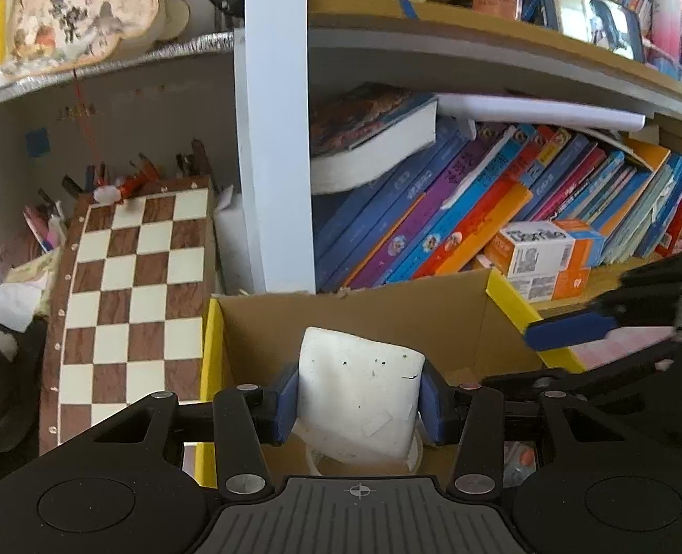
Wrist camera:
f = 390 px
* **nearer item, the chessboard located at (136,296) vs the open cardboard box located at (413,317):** The chessboard
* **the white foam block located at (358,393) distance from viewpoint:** 133 mm
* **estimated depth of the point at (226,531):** 49 mm
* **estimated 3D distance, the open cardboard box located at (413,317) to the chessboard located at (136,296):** 228 mm
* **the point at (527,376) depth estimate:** 155 mm
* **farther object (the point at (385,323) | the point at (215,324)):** The point at (385,323)
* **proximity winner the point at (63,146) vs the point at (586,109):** The point at (586,109)
